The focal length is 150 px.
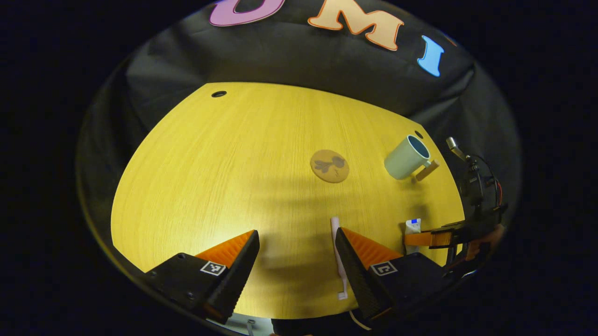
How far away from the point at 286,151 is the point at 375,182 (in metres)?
0.20

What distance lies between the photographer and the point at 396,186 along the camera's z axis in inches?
11.38

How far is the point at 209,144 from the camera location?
0.833 ft

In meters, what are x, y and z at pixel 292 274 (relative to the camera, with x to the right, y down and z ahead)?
(-0.010, 0.156, 0.157)

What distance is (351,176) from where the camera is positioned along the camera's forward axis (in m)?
0.28

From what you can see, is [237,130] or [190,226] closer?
[190,226]

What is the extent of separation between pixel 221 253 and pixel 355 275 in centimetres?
10.0

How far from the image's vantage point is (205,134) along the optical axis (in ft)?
0.88

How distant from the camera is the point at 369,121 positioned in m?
0.44

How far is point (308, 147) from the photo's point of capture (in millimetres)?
300

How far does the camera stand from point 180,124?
271 millimetres

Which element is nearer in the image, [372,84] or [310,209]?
[310,209]

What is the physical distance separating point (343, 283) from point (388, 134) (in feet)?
1.57

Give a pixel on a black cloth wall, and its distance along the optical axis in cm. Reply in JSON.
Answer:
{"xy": [281, 60], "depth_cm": 39.9}

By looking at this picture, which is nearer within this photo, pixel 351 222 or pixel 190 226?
pixel 190 226

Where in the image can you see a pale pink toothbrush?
[337,255]

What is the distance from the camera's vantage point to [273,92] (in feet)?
1.42

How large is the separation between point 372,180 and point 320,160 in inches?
4.66

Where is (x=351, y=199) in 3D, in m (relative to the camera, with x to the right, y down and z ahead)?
(0.089, 0.053, 0.248)
